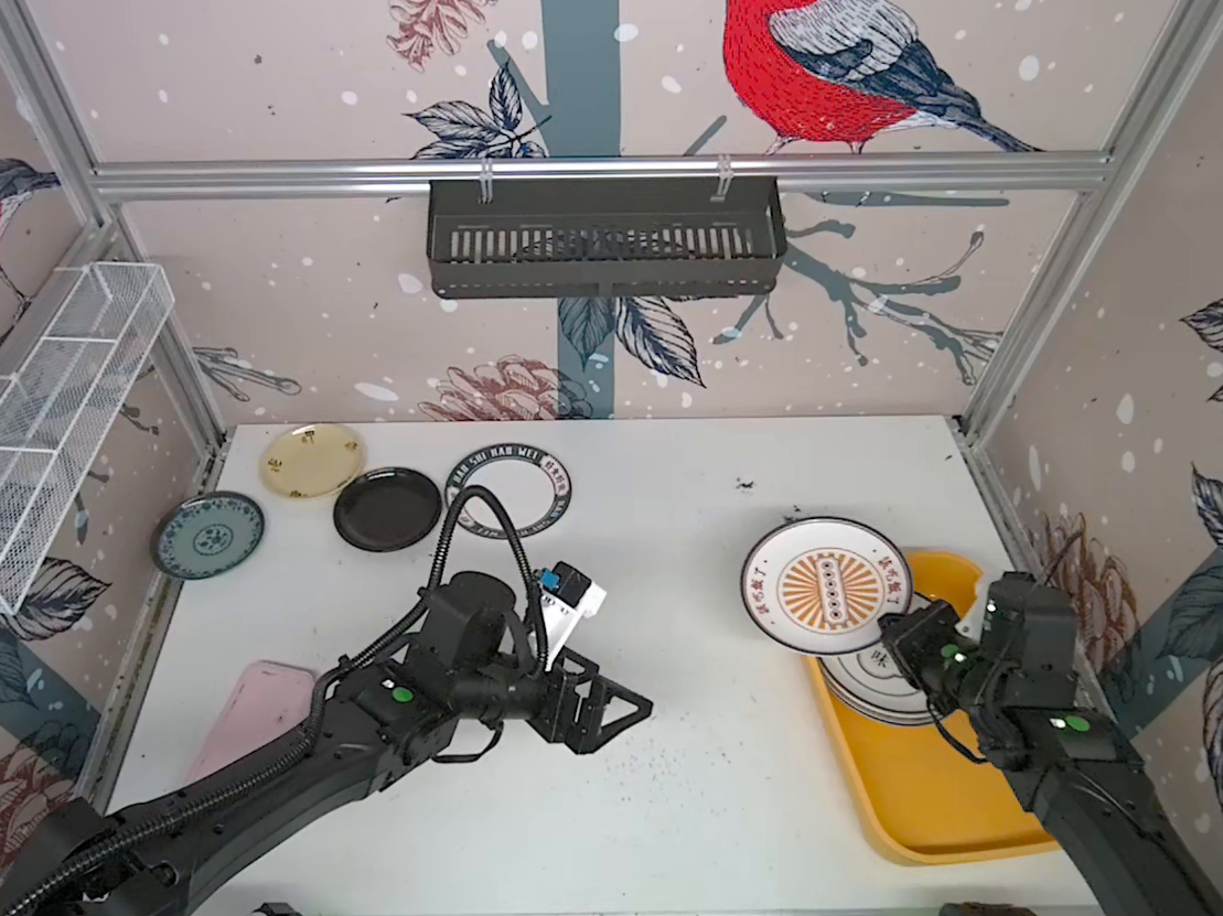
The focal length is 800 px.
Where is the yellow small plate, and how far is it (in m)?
(328, 459), 1.185 m
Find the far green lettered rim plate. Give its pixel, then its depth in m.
(555, 472), 1.159 m
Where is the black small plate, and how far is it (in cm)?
(390, 508), 110.1 cm
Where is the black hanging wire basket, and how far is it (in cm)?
(723, 236), 95.0 cm
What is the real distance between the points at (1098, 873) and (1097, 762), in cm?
7.6
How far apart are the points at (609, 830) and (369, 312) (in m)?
0.740
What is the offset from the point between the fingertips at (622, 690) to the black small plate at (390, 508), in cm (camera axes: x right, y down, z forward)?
-29.0, -17.0, 33.2
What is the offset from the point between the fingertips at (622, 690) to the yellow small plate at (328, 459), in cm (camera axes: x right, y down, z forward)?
-40.0, -24.2, 41.6
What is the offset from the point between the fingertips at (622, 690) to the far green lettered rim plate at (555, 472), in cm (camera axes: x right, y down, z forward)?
-6.4, -22.1, 38.9
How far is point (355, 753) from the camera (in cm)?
55.0
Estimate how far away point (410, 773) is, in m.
0.616
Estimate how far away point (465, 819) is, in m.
0.873
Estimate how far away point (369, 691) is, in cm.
60.5
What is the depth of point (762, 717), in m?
0.935
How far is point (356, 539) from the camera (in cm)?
108.6
